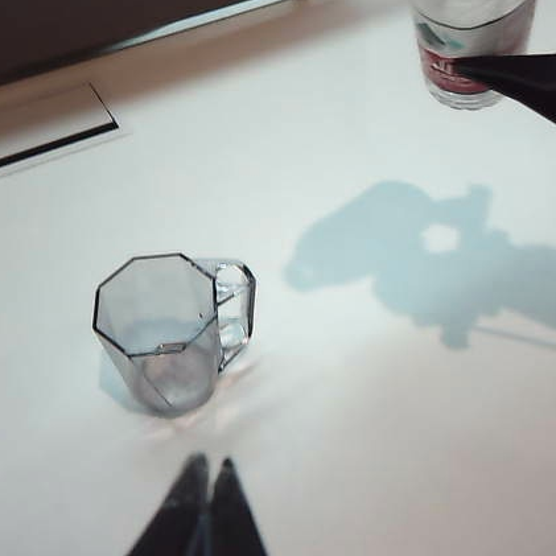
How far away is the mug at (173,314) from the hand's fingertips? (in cm) Answer in JSON. Answer: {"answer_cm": 36.9}
